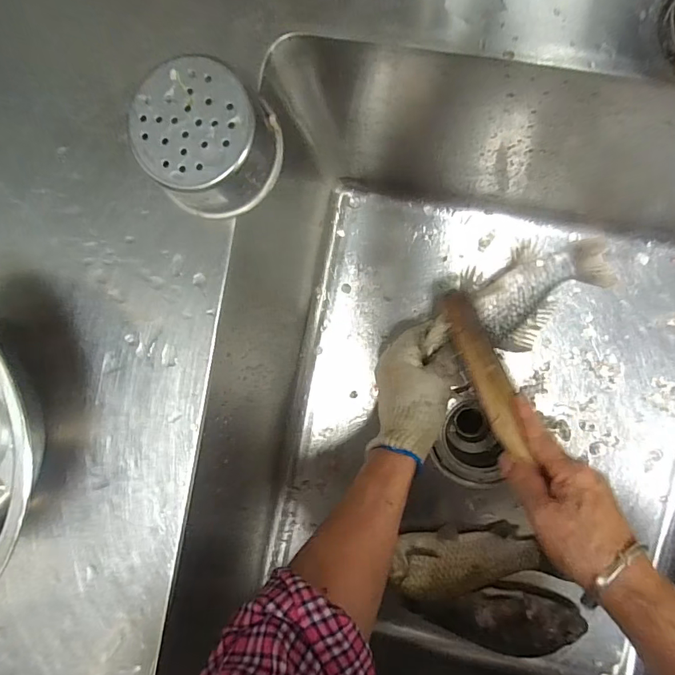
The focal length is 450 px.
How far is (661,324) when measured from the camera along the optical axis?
48.3 cm

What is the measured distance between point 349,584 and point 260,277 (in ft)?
0.750

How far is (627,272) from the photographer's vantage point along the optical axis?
48.2 cm

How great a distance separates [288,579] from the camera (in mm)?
304

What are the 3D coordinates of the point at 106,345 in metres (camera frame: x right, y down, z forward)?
(-0.137, 0.005, 0.265)

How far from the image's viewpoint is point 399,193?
1.657 feet

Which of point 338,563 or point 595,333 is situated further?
point 595,333

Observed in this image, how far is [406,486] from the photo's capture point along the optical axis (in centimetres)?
39.1

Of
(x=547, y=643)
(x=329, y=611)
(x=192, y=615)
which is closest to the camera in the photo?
(x=329, y=611)

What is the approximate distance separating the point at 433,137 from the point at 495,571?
0.485 metres

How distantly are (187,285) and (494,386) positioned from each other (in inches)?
10.81

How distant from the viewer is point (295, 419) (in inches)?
20.44

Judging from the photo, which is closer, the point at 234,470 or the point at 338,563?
the point at 338,563

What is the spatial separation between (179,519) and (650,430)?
0.489 meters

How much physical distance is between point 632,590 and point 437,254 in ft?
1.133

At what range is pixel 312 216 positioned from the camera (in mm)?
452

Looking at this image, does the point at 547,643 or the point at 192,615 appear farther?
the point at 547,643

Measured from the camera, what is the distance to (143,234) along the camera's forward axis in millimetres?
259

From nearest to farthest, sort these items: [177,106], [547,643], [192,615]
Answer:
[177,106], [192,615], [547,643]

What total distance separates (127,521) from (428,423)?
25.7cm

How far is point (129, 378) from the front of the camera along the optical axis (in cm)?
26.4

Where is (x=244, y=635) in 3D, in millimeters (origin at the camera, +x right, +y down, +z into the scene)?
(-60, 194, 290)

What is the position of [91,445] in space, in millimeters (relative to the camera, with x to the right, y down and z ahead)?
(-148, 65, 268)
